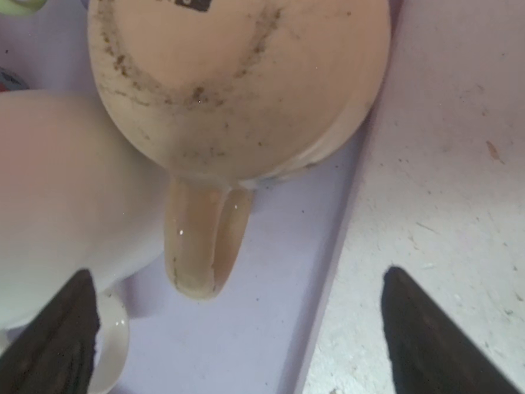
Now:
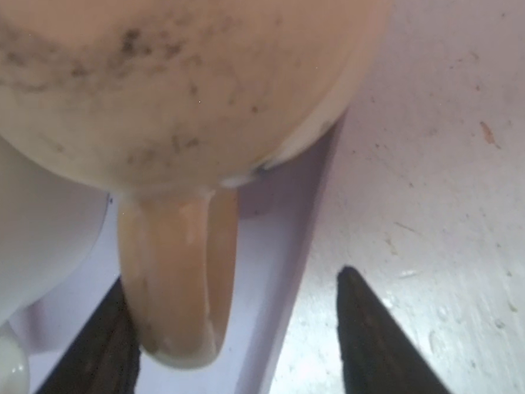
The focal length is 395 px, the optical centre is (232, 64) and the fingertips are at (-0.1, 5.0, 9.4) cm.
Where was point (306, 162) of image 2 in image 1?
[336, 173]
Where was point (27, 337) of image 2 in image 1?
[126, 304]
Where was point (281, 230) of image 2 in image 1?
[321, 225]
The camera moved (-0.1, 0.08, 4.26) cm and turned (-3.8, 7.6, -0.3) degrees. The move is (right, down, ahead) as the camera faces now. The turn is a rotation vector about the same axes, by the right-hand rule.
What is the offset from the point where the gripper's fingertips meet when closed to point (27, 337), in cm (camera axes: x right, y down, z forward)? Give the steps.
Same point in image 1: (126, 304)
Lens distortion: small
Corrected for the turn = (126, 304) rotated by (3.8, -7.6, 0.3) degrees = (71, 279)
Shift in y = 279 - 337 = -58 px
Pixels from centre = 279 - 64 = 215 px
Depth = (focal length × move down - pixels from centre × move ahead) / shift = (395 × 0.08 - 215 × 4.26) / (-58) = (31.6 - 915.9) / (-58) = -884.3 / (-58) = 15.2 cm
Right of the camera ≈ -7.8 cm
Down from the camera ≈ 9.9 cm
From the fingertips = (right, down, depth) - fingertips = (-7.8, 9.9, 15.2) - (-0.1, 5.0, 9.4) = (-7.7, 4.9, 5.8) cm
Would closing now pinch that exact spot? no
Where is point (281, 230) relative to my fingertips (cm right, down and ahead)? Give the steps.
Same point in image 1: (321, 225)
Lens distortion: small
Corrected for the turn = (321, 225) rotated by (3.8, -7.6, 0.3) degrees = (265, 193)
Shift in y = 193 - 230 = -37 px
Pixels from centre = 193 - 64 = 129 px
Depth = (focal length × move down - pixels from centre × move ahead) / shift = (395 × 0.08 - 129 × 4.26) / (-37) = (31.6 - 549.54) / (-37) = -517.94 / (-37) = 14.0 cm
Right of the camera ≈ 1.8 cm
Down from the camera ≈ 5.5 cm
From the fingertips = (right, down, depth) - fingertips = (1.8, 5.5, 14.0) - (-0.1, 5.0, 9.4) = (1.9, 0.5, 4.6) cm
Would closing now pinch that exact spot? no
